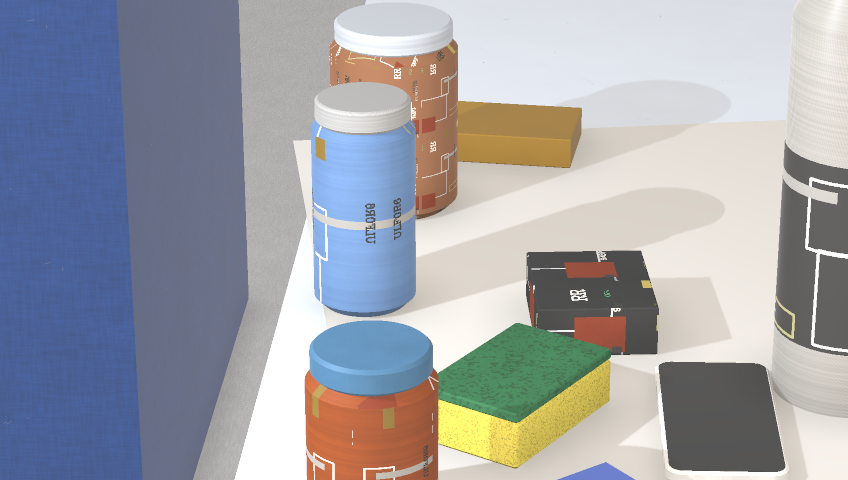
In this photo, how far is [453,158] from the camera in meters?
1.696

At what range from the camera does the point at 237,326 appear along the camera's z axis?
128.30 inches

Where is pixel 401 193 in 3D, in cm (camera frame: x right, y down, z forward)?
(-1.4, -2.9, 151.5)

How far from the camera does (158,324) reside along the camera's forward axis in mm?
2613

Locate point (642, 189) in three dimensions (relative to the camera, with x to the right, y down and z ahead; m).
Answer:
(0.157, -0.036, 1.745)

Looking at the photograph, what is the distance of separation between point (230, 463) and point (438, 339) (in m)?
1.454

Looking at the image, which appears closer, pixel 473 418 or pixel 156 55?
pixel 473 418

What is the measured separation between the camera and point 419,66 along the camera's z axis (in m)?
1.644

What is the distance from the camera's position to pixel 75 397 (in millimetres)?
2500

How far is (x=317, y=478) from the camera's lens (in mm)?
1276

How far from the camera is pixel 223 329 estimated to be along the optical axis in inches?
122.94

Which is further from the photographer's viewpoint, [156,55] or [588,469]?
[156,55]

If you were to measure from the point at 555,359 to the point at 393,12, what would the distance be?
0.376 metres

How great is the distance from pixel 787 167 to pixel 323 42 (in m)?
3.079

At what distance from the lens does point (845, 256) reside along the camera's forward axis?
1374 mm

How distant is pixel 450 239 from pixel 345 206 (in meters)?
0.167

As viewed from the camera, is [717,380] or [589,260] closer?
[717,380]
